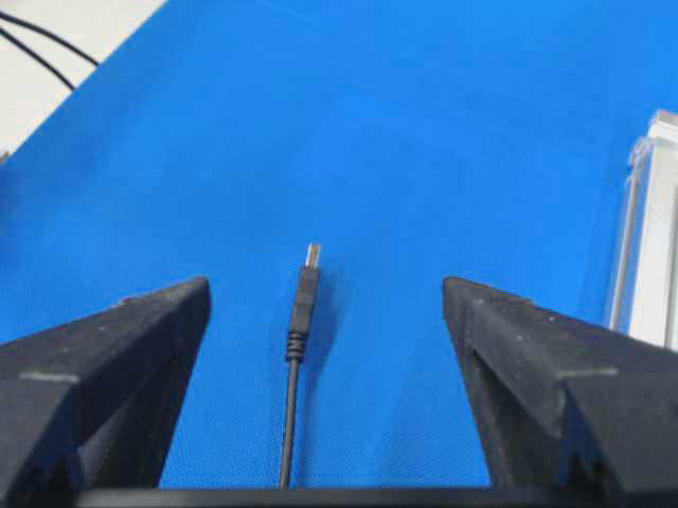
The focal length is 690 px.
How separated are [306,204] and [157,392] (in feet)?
0.555

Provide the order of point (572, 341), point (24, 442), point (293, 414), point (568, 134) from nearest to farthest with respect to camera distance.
point (24, 442) → point (572, 341) → point (293, 414) → point (568, 134)

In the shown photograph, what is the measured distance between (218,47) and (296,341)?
0.549ft

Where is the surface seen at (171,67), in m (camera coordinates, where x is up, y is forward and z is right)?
(0.091, 0.319, -0.076)

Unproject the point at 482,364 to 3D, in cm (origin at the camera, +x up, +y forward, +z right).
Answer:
(-2.0, 13.3, 2.9)

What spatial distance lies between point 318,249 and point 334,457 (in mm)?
79

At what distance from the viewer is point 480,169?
30.7cm

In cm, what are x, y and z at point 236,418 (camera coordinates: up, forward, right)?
(-5.2, 23.3, -3.3)

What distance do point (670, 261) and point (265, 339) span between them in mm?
151

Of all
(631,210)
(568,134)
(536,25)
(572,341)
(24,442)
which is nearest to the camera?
(24,442)

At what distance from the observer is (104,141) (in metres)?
0.290

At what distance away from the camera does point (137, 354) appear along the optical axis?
10.5 centimetres

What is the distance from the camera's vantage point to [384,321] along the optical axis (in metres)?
0.259

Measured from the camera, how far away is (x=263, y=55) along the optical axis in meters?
0.334

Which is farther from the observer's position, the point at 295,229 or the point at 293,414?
the point at 295,229

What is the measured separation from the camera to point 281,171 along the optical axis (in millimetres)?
294

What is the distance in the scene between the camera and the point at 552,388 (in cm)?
8.9

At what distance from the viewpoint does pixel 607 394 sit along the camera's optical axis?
8.2 cm

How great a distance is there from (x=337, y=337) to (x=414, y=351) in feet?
0.095

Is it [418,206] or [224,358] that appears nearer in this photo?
[224,358]

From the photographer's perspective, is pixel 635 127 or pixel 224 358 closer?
pixel 224 358

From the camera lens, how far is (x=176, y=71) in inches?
12.54

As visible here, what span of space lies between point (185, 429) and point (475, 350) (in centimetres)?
12.7
